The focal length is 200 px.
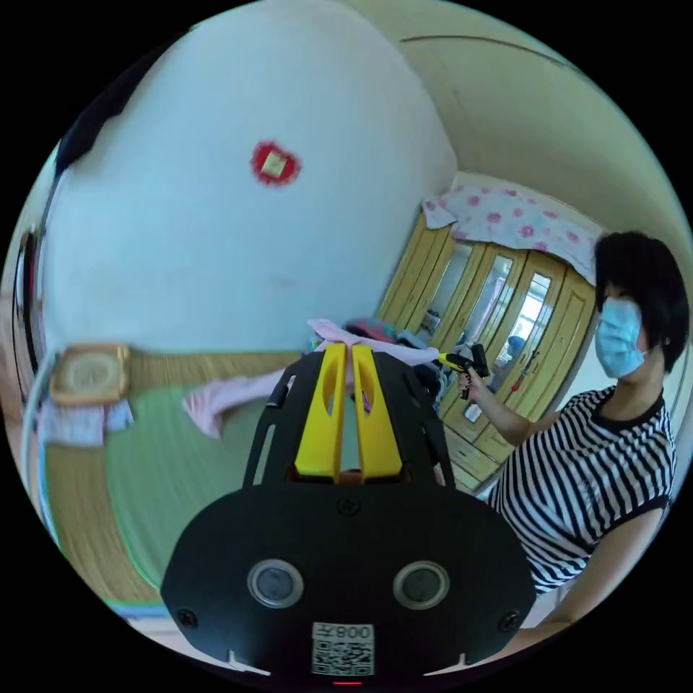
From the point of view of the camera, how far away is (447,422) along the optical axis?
1796mm

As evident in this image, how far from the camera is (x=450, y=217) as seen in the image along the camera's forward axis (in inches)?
67.82

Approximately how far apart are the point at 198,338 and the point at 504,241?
8.312 ft

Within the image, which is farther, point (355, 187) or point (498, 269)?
point (498, 269)

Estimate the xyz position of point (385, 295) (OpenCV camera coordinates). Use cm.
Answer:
(39.9, -64.8, 224.5)

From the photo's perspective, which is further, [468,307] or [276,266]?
[468,307]

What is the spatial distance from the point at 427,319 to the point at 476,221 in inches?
46.07

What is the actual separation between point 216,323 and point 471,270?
2.16 m

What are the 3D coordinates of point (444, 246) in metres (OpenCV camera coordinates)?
(0.972, -1.092, 1.803)

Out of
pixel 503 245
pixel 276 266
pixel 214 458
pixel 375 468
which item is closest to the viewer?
pixel 375 468

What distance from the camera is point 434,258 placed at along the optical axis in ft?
6.12

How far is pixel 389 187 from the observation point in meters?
1.43

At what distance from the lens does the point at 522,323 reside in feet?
4.74

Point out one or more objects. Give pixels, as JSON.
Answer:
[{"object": "pink long sleeve", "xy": [238, 393]}, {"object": "green mat", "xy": [166, 469]}]

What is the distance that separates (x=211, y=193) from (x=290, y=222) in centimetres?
50.5

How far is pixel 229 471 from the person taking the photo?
0.52 meters

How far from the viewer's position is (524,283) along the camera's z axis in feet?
4.63

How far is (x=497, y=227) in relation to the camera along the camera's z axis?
1432 mm
